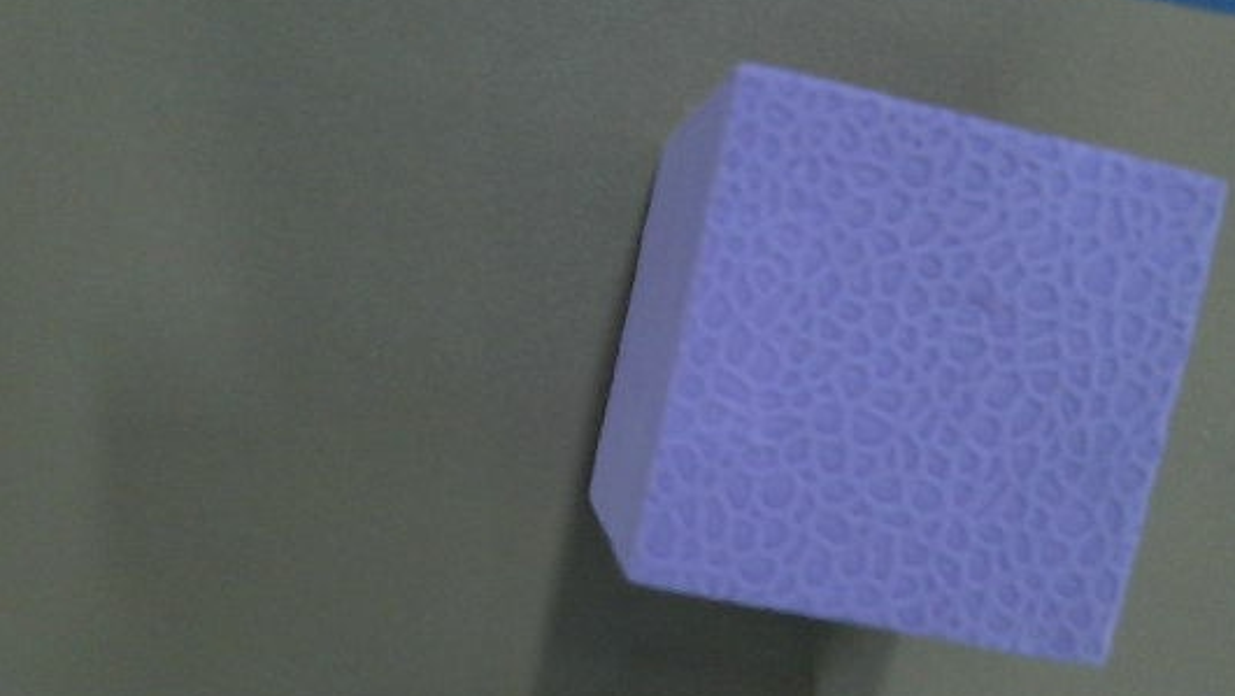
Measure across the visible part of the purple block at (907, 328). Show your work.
True size ≈ 6.0 cm
Endpoints: (839, 621), (958, 115)
Size in the image = √((958 − 839)² + (621 − 115)²) = 520 px
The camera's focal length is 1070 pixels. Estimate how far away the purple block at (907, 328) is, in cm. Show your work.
Distance from the camera = focal length × true size / size in the image = 1070 × 6.0 / 520 = 12.3 cm
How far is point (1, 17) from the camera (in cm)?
16.7
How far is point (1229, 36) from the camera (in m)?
0.184
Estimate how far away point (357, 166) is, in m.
0.174
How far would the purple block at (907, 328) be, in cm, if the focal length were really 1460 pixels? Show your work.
Distance from the camera = focal length × true size / size in the image = 1460 × 6.0 / 520 = 16.8 cm
